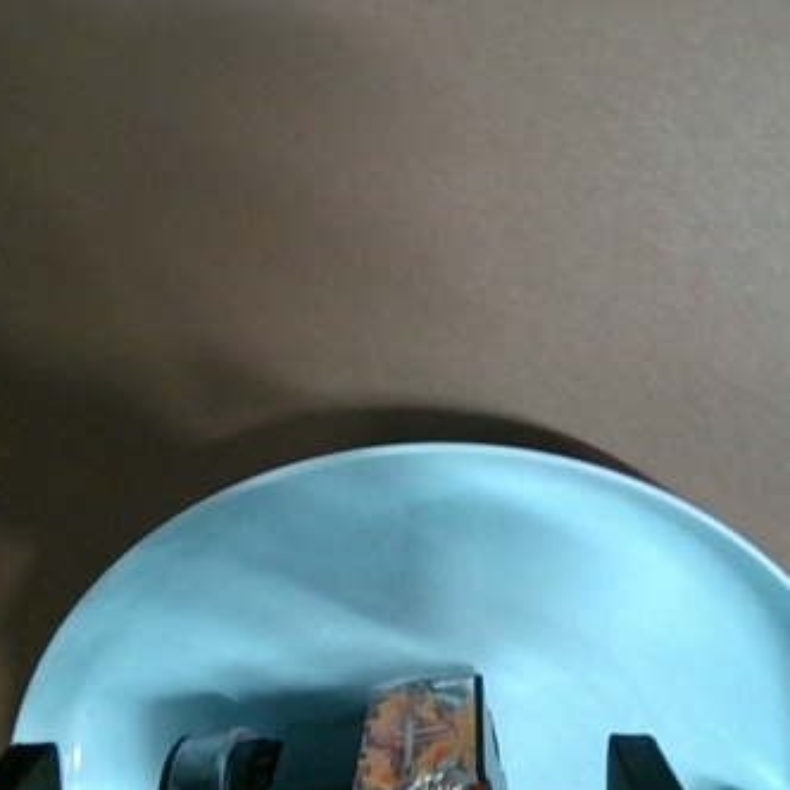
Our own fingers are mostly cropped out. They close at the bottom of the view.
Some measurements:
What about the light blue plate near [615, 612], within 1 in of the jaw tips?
no
